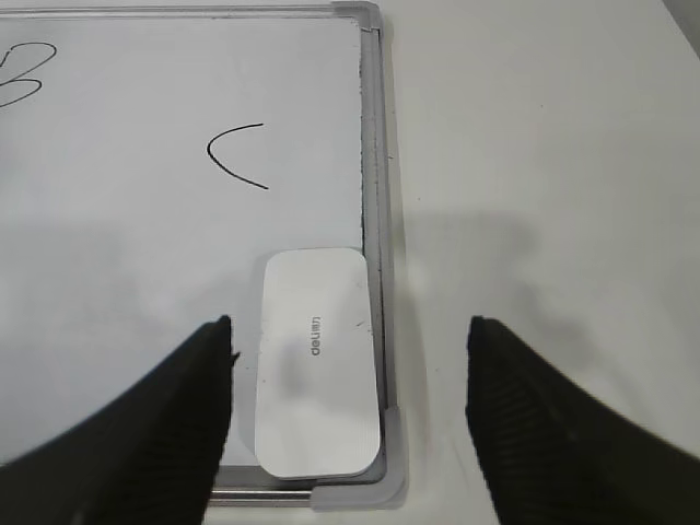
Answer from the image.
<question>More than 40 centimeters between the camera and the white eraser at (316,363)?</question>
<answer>No.</answer>
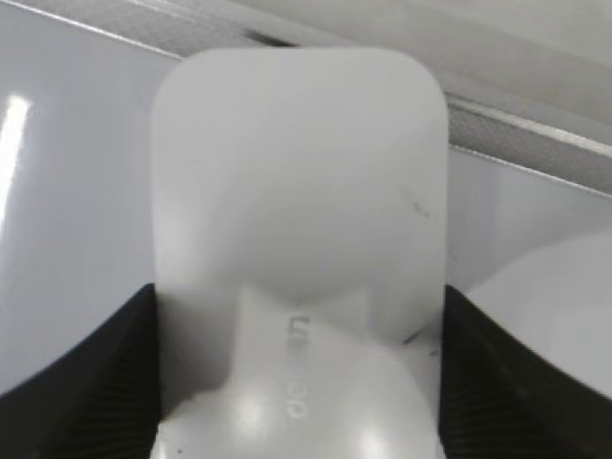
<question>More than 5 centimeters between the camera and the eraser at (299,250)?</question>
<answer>Yes.</answer>
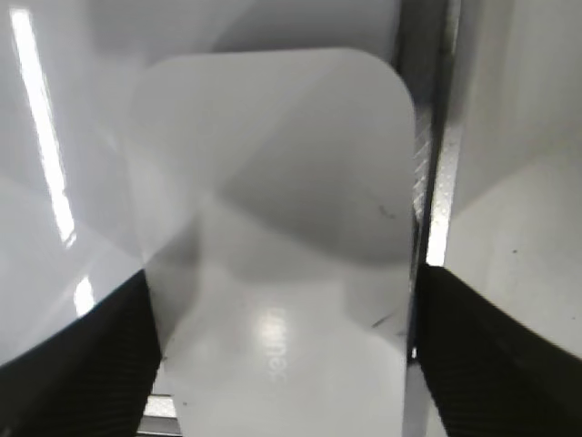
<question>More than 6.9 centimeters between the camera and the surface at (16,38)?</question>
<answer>Yes.</answer>
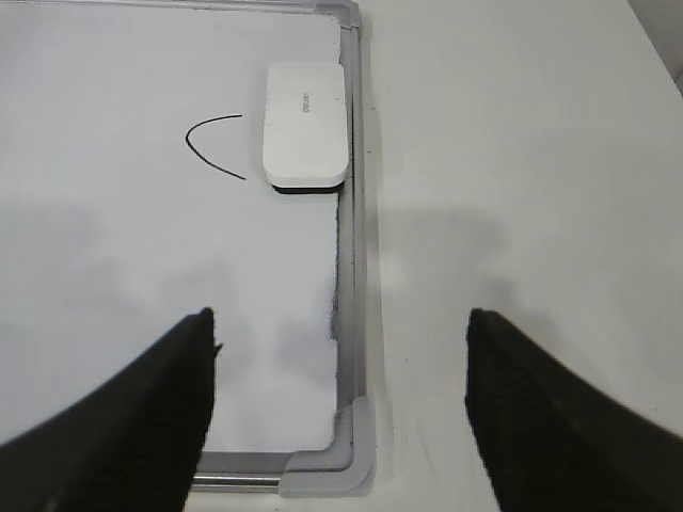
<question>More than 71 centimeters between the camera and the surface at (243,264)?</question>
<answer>No.</answer>
